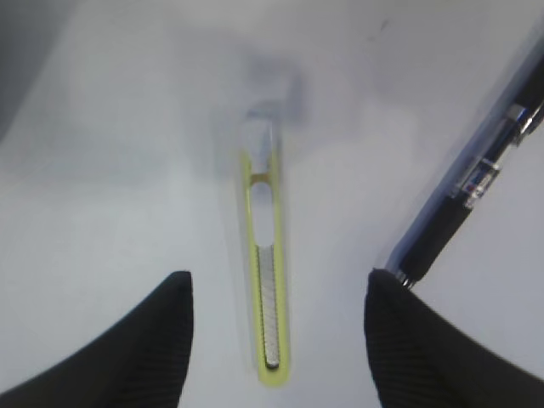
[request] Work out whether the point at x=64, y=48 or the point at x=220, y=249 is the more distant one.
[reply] point at x=220, y=249
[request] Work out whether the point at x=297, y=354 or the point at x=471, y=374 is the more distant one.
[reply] point at x=297, y=354
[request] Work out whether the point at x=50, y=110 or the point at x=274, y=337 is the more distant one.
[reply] point at x=274, y=337
